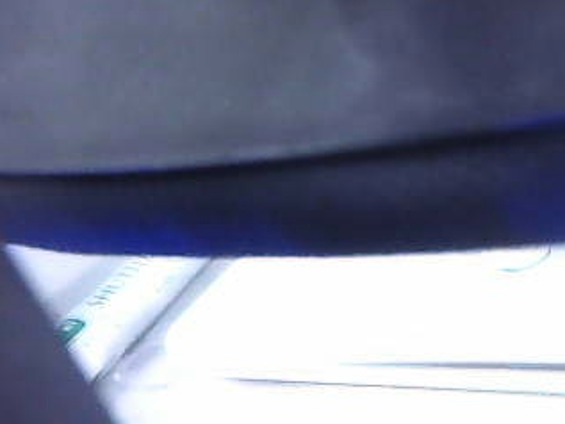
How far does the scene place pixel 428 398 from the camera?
2.198ft

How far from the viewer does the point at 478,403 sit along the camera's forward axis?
63.7cm

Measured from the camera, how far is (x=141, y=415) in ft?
2.64

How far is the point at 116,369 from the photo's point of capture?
87.2cm

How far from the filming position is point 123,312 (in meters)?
0.88
